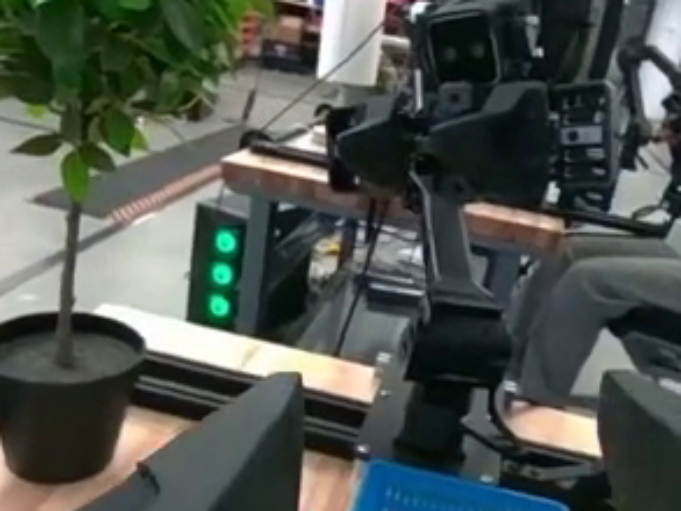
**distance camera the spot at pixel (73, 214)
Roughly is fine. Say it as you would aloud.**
Fifty-five centimetres

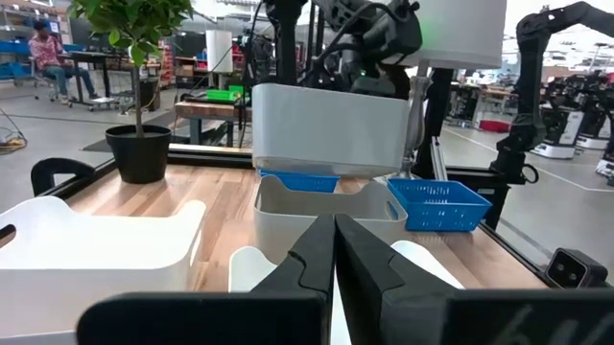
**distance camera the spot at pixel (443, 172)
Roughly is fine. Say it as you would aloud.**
Seventy-four centimetres

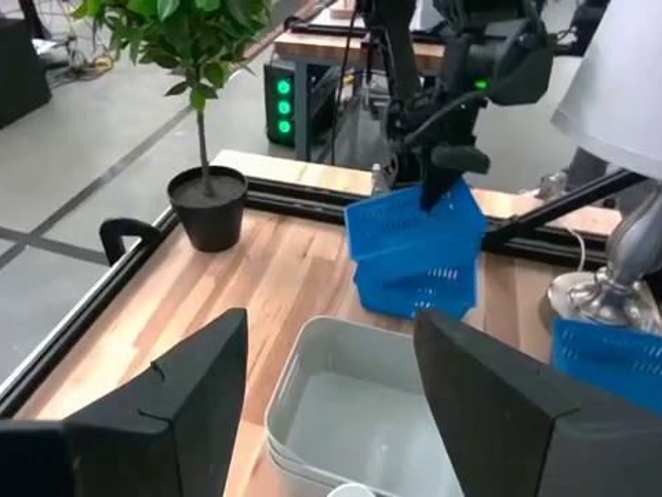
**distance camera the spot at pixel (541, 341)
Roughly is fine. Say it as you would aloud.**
Fifty-nine centimetres

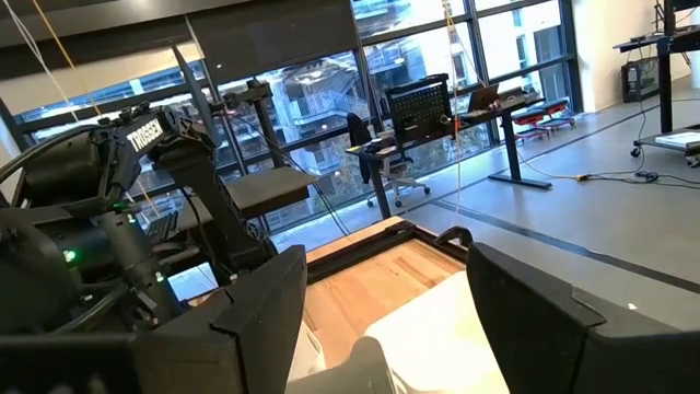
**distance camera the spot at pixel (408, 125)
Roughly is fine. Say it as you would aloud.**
Two hundred sixty centimetres

